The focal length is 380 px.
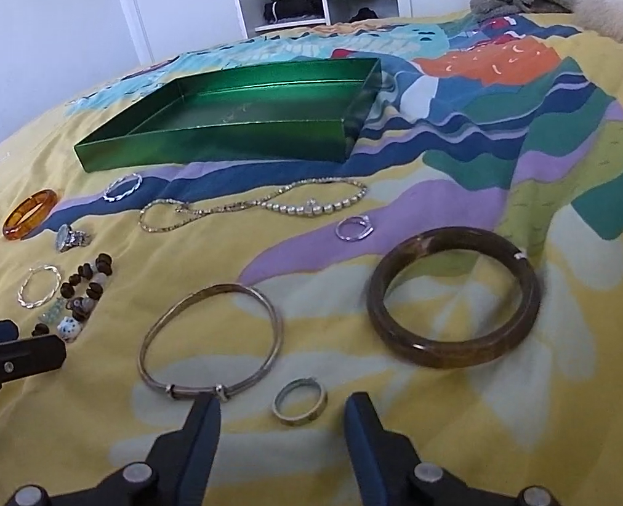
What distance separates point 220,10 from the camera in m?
1.986

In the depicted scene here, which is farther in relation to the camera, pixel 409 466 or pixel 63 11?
pixel 63 11

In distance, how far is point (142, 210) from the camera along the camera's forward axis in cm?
27.4

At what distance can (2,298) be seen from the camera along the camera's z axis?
0.750 feet

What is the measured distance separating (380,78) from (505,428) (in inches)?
15.27

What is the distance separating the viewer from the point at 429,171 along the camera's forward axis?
0.230 m

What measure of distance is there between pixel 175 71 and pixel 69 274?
0.696 metres

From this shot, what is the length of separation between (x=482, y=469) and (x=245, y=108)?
41.6 cm

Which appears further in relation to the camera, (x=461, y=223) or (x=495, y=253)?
(x=461, y=223)

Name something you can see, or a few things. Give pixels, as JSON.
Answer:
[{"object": "thin silver bangle", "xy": [221, 288]}, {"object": "small silver ring", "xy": [297, 420]}, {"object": "dark brown bangle", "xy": [449, 357]}]

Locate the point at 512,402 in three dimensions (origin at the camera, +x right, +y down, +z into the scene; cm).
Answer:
(6.8, 4.7, 10.5)

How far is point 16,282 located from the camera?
0.241 m

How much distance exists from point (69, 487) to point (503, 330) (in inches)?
7.43

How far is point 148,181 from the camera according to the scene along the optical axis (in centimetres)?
30.5

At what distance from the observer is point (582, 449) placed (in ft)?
0.277

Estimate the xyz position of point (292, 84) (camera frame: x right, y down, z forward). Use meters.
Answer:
(-0.021, -0.224, 0.463)

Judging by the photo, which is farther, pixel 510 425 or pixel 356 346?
pixel 356 346

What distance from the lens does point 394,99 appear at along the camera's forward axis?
0.349m
